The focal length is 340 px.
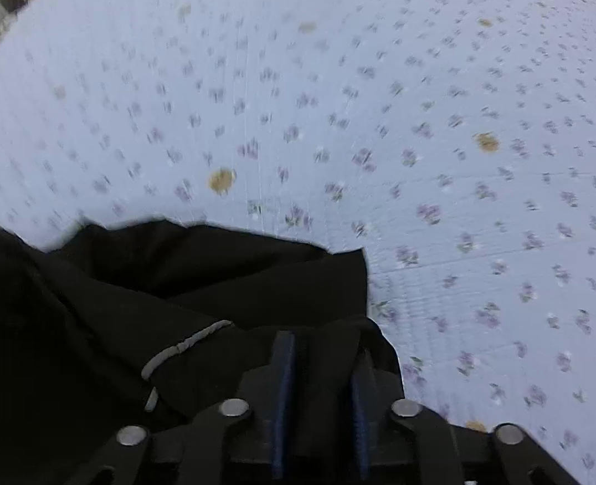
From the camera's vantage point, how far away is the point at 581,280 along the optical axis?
19.0 cm

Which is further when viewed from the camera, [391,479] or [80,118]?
[80,118]

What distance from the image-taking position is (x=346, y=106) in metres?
0.269

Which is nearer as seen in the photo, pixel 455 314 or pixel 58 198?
pixel 455 314

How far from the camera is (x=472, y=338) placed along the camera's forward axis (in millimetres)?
189

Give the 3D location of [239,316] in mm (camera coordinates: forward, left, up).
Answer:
(180, 32, -40)

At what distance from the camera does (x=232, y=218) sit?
0.240 meters

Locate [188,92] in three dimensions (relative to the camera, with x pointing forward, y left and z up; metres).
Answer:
(0.296, 0.107, 0.145)

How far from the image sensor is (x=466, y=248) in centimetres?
21.2

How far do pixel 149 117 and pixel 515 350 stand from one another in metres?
0.360

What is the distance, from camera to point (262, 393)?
0.082 metres

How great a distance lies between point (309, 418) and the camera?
0.085m

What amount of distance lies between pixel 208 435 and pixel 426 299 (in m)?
0.172

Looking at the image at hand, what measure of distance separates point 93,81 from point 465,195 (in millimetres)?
426

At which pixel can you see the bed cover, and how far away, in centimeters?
(435, 108), 26.2 centimeters

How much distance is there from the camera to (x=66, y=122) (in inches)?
12.19

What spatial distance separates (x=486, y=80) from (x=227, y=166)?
0.262m
